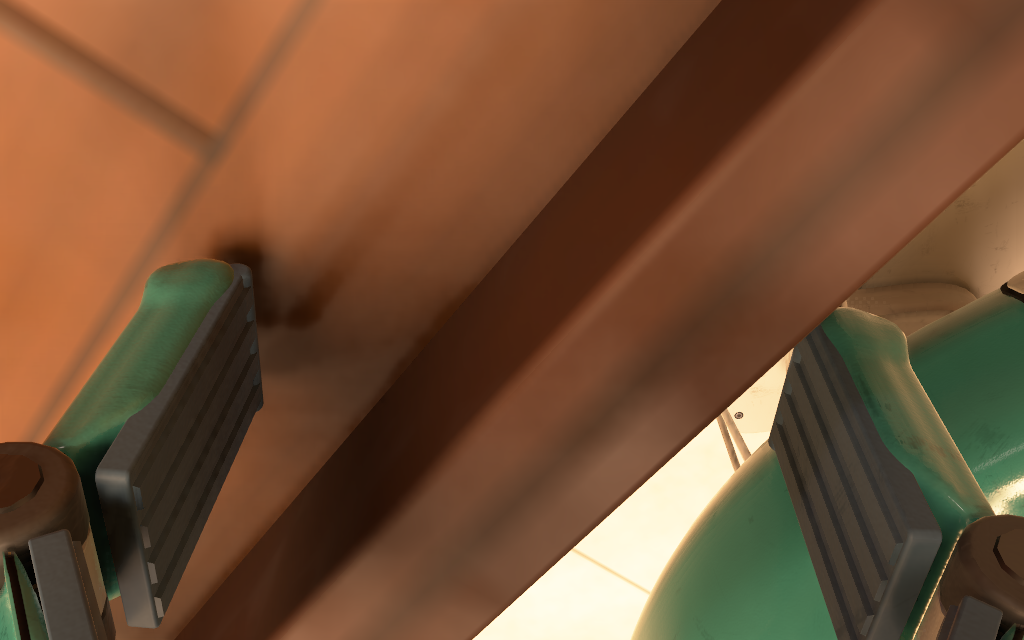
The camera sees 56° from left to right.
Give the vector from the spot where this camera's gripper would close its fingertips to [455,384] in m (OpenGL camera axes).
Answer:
(-0.008, 0.001, 0.014)

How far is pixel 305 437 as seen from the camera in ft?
0.531

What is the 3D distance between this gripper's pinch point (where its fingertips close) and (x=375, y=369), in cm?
2.9

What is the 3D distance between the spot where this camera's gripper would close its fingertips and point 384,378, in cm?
2.9

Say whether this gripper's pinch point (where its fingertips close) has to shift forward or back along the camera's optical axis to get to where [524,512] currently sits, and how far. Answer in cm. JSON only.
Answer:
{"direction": "back", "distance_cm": 2.0}

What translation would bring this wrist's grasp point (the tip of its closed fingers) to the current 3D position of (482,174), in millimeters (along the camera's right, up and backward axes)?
(-5, 29, 0)

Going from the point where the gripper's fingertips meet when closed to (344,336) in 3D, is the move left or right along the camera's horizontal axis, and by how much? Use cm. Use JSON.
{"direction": "left", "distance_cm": 2.7}

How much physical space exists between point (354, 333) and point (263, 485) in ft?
0.119

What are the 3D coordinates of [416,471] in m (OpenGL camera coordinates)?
(-0.011, -0.018, -0.117)

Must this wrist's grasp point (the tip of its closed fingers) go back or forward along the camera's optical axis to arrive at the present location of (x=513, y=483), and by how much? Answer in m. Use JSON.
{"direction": "back", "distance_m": 0.022}

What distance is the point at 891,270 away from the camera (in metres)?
0.840

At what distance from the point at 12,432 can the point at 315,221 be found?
67mm

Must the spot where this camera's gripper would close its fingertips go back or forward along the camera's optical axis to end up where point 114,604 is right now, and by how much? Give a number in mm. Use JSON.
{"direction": "forward", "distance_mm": 47}

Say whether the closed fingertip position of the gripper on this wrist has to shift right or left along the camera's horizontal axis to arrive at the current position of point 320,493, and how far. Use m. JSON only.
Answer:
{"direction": "left", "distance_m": 0.030}

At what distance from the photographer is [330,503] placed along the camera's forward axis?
0.140 meters

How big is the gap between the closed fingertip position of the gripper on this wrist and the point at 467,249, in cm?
2.2

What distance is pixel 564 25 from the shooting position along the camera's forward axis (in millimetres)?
125

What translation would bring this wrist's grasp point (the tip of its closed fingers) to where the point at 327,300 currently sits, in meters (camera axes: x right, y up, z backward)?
(-0.029, 0.012, -0.012)

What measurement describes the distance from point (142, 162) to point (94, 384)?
3.9cm

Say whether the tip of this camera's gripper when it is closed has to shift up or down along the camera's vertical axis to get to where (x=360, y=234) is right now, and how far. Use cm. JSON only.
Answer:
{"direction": "up", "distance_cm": 2.1}
